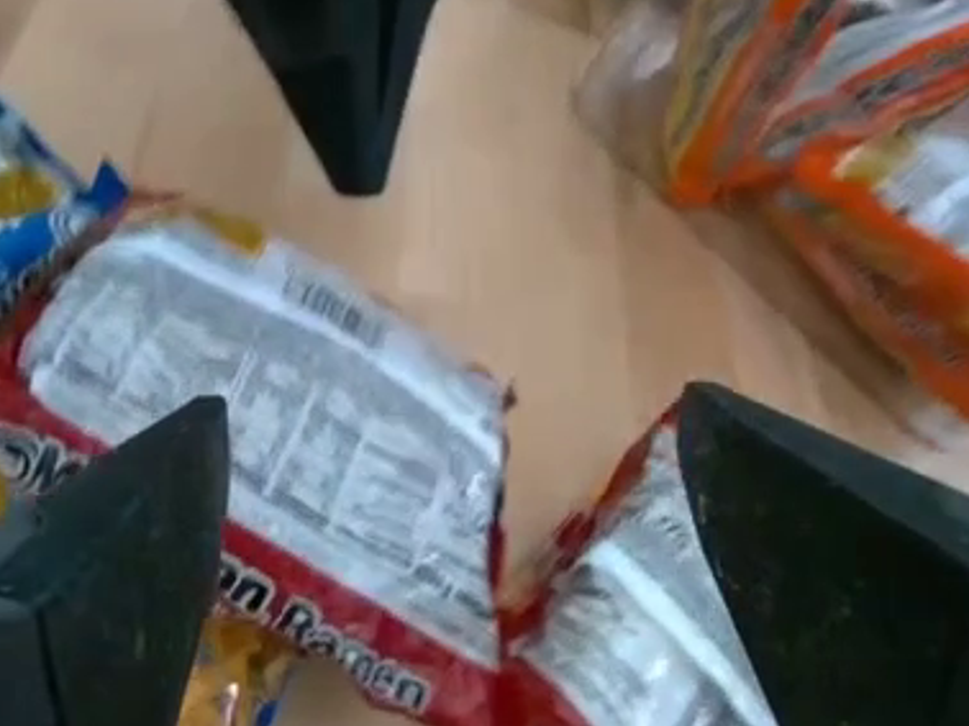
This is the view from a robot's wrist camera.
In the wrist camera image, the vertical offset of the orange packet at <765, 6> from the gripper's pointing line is 5.1cm up.
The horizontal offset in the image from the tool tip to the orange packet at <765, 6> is 13.9cm to the right.
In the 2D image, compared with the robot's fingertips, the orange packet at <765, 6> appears higher.
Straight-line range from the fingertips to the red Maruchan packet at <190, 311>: 9.3cm.
